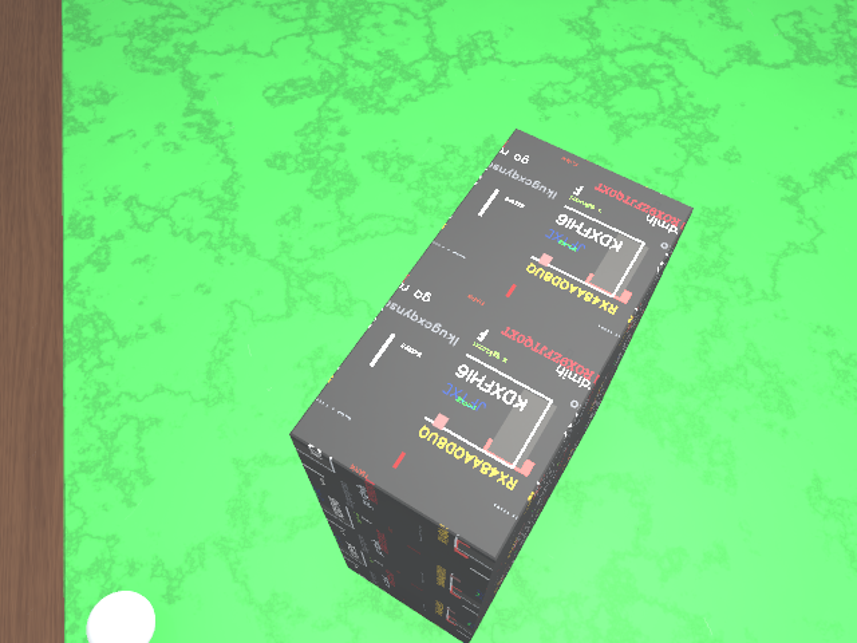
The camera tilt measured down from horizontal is 61 deg.
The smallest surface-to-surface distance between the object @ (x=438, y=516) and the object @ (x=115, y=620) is 121 mm.
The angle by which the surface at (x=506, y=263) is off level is 0 deg.
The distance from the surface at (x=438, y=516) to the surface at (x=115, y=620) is 282 mm.
